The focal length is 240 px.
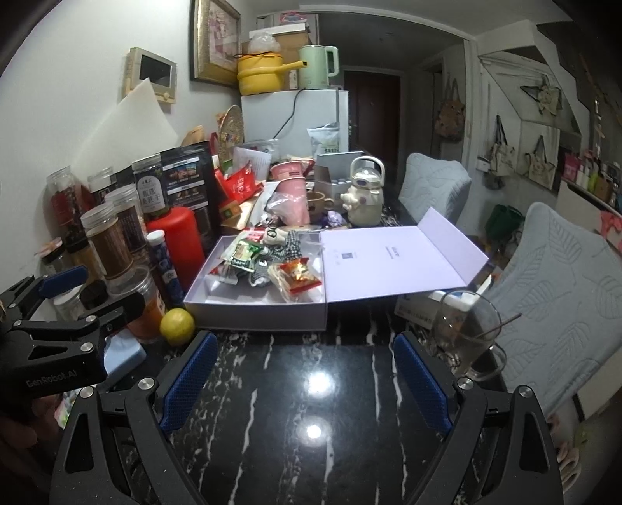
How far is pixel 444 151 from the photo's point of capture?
1990mm

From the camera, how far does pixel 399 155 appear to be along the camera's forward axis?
11.244 feet

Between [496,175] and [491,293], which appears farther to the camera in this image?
[496,175]

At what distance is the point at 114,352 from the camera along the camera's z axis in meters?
0.27

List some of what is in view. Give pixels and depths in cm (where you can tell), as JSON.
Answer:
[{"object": "small checkered plush doll", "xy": [283, 249], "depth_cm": 46.7}, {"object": "green snack packet", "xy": [242, 253], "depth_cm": 42.8}, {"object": "red snack packet", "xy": [299, 276], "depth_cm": 38.1}, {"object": "open lavender box", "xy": [256, 313], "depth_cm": 33.9}, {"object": "lemon", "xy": [176, 326], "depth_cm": 30.7}, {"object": "glass mug", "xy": [464, 334]}]

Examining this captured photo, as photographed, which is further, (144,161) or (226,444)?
(144,161)

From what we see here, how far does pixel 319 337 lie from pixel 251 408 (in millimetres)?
147

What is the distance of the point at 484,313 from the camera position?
23.4cm

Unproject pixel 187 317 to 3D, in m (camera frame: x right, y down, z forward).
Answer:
(-0.180, 0.081, 0.325)

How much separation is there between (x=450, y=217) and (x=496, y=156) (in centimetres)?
161.6

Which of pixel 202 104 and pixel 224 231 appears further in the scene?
pixel 202 104

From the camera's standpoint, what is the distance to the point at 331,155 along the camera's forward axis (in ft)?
2.26

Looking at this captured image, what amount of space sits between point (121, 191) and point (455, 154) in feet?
7.90

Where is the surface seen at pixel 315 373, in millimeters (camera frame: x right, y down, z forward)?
(12, 145, 296)

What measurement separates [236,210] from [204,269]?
170 mm

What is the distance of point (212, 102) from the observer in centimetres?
80.6

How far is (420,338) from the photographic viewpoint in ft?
1.09

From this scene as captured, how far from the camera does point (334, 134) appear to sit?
0.76 meters
